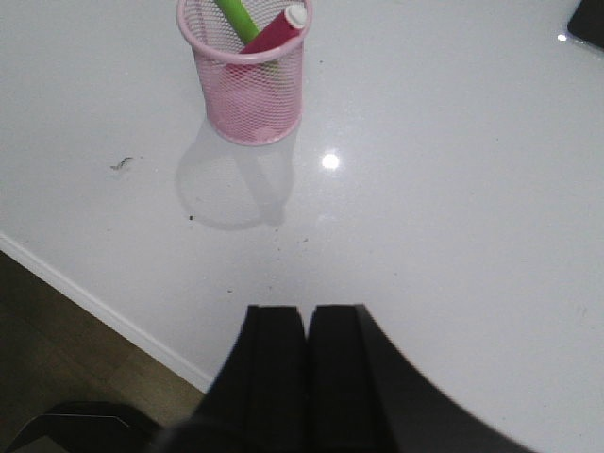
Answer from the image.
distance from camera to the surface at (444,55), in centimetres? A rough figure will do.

43 cm.

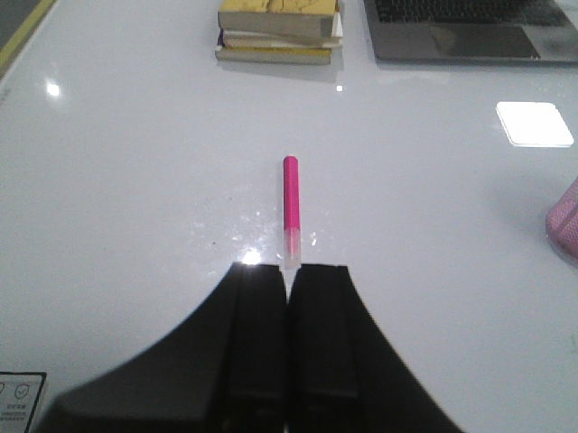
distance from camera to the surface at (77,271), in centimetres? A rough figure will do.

38 cm.

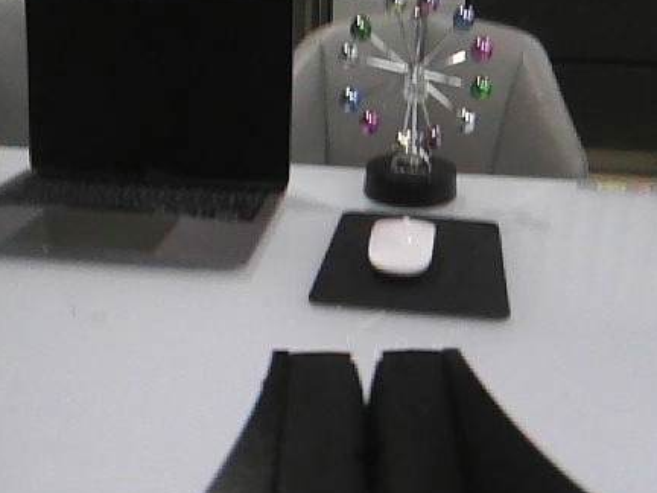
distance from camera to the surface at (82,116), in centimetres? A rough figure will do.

84 cm.

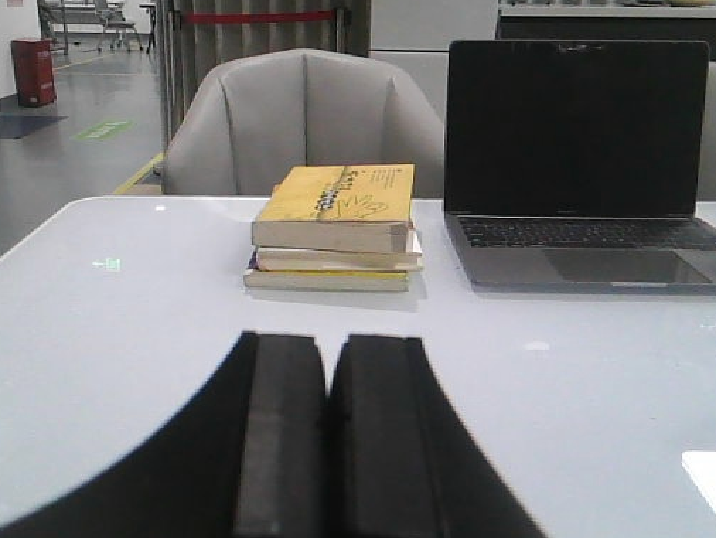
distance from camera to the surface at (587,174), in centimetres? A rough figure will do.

83 cm.

